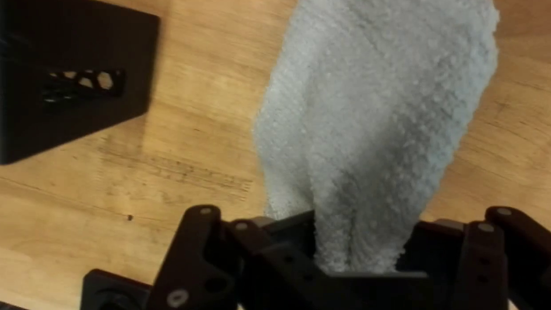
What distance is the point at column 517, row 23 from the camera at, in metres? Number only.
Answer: 0.226
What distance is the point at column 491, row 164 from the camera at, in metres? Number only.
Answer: 0.258
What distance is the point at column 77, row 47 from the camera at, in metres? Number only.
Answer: 0.180
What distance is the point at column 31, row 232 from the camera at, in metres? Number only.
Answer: 0.328
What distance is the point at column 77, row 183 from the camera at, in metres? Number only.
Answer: 0.305
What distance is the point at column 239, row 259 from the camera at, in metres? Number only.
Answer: 0.104
